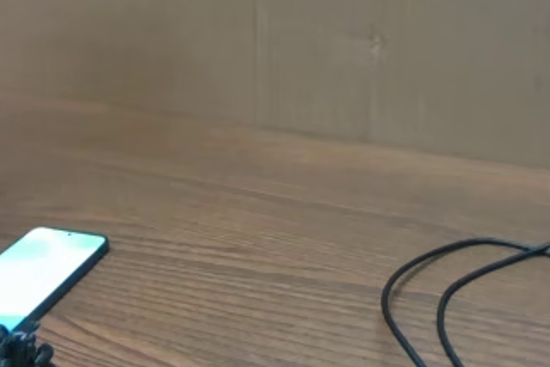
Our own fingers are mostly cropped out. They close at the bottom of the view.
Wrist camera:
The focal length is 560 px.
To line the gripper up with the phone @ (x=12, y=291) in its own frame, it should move 21 centimeters to the left and 19 centimeters down.
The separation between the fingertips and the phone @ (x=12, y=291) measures 37 centimeters.
